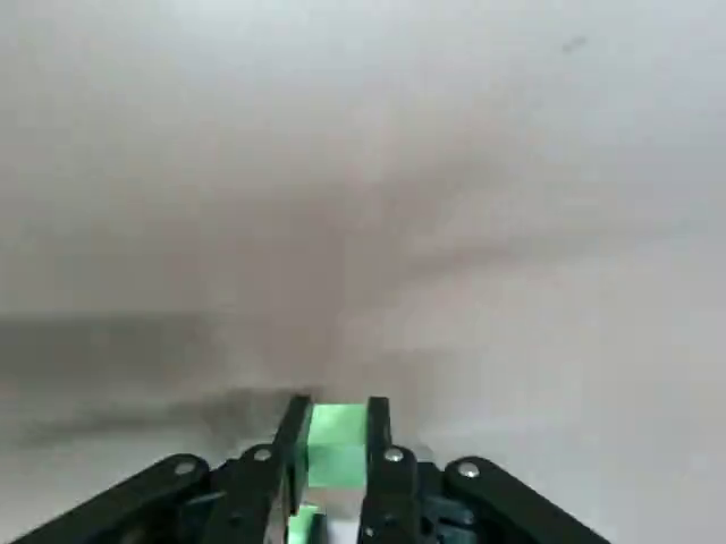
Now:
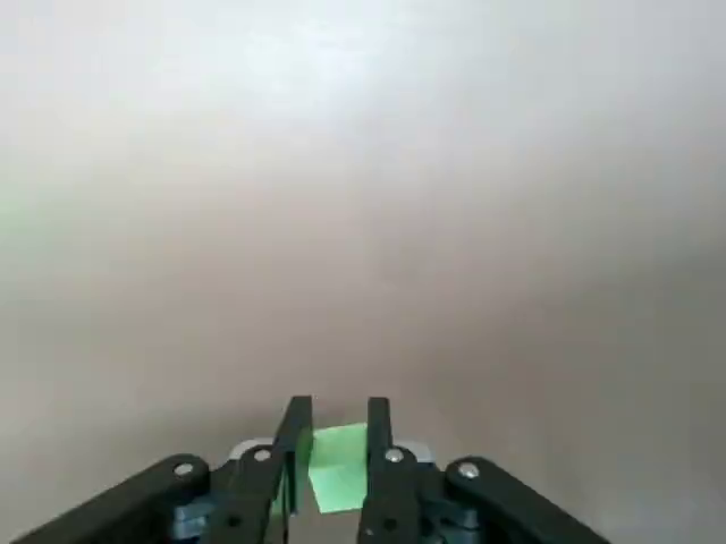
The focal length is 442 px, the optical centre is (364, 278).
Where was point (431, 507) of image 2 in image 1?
on the gripper
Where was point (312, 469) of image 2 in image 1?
moved
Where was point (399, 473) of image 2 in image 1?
on the gripper
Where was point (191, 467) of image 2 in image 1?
on the gripper
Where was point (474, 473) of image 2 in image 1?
on the gripper
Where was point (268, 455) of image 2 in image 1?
on the gripper
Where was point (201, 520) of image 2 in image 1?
on the gripper
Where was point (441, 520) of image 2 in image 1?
on the gripper
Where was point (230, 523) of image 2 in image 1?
on the gripper
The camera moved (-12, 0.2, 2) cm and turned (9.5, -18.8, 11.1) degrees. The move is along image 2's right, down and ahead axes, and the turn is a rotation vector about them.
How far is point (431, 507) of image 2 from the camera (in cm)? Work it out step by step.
Match in image 1: it moves with the camera, so can't triangulate
Depth ≈ 9.9 cm
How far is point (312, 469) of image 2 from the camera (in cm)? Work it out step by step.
Match in image 1: it moved, so can't triangulate
Depth ≈ 14.6 cm
